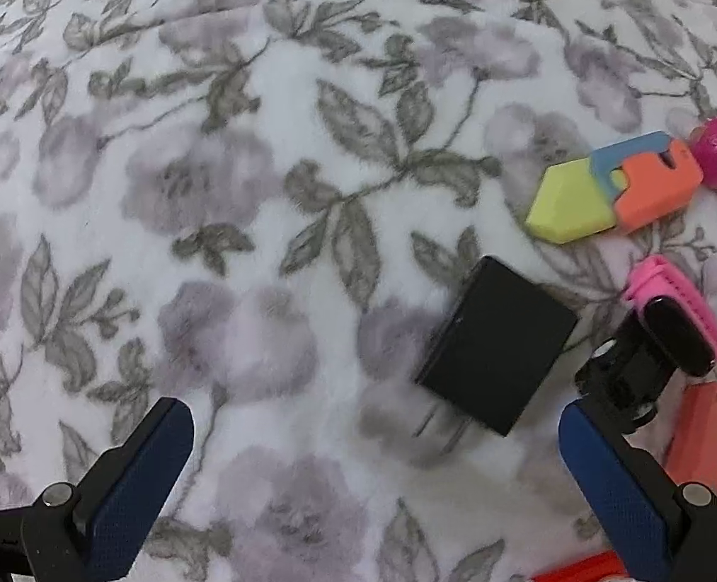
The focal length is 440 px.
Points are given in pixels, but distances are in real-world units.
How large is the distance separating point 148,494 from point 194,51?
0.715ft

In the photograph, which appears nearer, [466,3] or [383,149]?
[383,149]

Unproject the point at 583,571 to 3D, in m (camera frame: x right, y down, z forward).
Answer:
(0.087, 0.112, 0.129)

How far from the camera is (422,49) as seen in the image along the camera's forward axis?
20.3 centimetres

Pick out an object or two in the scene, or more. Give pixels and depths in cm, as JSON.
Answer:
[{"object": "black plug charger", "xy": [500, 343], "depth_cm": 14.1}]

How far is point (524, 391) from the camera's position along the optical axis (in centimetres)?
13.8

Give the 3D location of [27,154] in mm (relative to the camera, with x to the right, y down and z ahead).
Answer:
(-192, -76, 188)

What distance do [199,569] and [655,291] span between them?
0.211m

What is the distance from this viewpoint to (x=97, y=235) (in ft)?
0.578

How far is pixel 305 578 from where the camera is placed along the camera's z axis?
0.469 ft

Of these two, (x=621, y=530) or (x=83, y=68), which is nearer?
(x=621, y=530)

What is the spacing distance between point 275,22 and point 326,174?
0.349 feet

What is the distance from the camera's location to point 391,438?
158 mm

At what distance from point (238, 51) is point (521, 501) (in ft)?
0.835

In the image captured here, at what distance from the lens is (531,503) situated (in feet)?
0.499

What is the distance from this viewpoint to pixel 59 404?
0.517 ft

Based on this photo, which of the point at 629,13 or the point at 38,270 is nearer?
the point at 38,270

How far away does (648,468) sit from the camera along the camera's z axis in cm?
7.2
